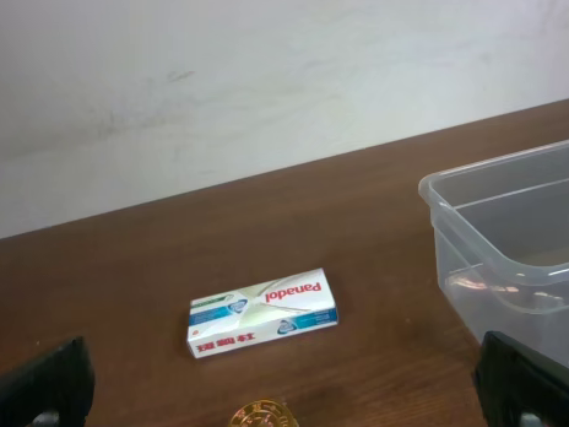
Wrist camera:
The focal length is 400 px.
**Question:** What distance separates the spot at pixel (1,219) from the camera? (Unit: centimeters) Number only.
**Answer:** 62.9

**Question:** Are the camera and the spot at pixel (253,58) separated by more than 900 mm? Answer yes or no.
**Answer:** no

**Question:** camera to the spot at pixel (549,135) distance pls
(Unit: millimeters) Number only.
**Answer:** 546

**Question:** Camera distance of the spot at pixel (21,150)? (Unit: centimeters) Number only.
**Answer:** 58.3

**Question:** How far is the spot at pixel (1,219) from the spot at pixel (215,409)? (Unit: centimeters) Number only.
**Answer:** 54.1

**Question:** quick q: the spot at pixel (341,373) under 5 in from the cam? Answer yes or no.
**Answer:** no

